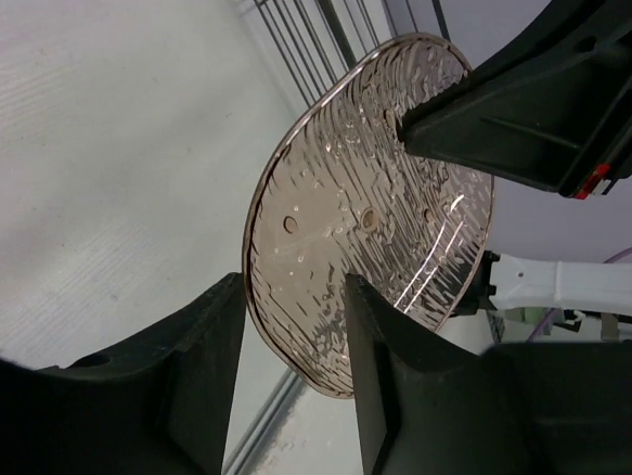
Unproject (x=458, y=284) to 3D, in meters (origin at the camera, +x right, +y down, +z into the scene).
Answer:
(0.081, 0.027, 0.243)

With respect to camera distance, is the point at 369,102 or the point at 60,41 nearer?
the point at 369,102

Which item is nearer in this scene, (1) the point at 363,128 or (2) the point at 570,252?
(1) the point at 363,128

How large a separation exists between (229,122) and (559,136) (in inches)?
11.98

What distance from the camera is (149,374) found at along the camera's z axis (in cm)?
6.3

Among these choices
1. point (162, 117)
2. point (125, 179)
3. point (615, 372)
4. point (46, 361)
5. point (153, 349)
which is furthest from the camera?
point (162, 117)

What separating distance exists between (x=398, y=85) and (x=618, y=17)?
0.087 m

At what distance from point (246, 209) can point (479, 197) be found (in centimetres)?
25.2

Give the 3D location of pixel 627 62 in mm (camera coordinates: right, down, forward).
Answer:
(126, -71, 172)

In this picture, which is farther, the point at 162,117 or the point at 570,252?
the point at 570,252

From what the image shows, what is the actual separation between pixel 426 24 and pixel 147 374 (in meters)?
0.745

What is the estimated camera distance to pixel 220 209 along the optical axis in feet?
1.338

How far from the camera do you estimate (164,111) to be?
1.175 feet

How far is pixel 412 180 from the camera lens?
0.210m

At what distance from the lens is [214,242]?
402mm

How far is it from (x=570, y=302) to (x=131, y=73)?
1.729ft

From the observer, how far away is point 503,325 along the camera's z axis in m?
1.112

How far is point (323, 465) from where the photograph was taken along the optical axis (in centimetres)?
53.4

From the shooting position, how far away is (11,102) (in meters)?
0.269

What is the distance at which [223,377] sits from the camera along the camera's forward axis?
0.113 metres

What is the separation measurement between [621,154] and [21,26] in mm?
357

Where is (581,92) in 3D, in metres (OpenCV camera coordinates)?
(0.114, -0.062, 0.181)

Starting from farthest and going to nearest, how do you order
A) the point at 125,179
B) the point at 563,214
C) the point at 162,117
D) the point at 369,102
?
the point at 563,214
the point at 162,117
the point at 125,179
the point at 369,102
